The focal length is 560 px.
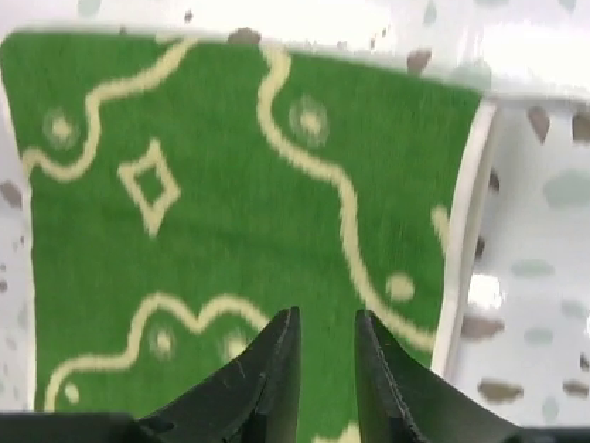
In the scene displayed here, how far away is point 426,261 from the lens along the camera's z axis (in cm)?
22.9

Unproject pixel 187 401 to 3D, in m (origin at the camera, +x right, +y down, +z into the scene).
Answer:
(-0.016, 0.028, 0.085)

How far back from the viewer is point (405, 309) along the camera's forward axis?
0.240 metres

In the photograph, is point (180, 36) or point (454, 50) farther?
point (180, 36)

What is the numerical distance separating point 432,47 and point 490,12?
2.5cm

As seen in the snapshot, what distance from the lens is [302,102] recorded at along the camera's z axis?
0.242 m

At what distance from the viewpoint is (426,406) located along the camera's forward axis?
0.261 ft

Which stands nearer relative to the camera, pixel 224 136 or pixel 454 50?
pixel 454 50

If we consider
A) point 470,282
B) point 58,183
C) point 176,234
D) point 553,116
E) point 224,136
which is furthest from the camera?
point 58,183

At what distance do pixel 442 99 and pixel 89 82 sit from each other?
0.565ft

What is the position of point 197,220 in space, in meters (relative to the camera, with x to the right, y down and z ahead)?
(-0.047, 0.000, 0.274)

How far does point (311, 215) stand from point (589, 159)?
0.115 m

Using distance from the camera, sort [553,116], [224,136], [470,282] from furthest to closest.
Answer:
[224,136] > [470,282] > [553,116]

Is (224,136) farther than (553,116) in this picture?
Yes

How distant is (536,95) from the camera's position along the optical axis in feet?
0.694

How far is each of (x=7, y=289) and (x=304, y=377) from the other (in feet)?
0.665

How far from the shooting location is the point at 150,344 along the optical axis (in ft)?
0.988

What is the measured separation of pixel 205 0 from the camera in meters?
0.263

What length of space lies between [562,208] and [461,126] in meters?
0.052

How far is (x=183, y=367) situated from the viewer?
0.967 ft

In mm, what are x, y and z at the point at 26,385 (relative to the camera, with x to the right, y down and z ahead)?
(-172, 105, 360)

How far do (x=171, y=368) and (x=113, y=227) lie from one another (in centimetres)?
8.1

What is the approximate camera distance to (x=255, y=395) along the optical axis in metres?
0.087
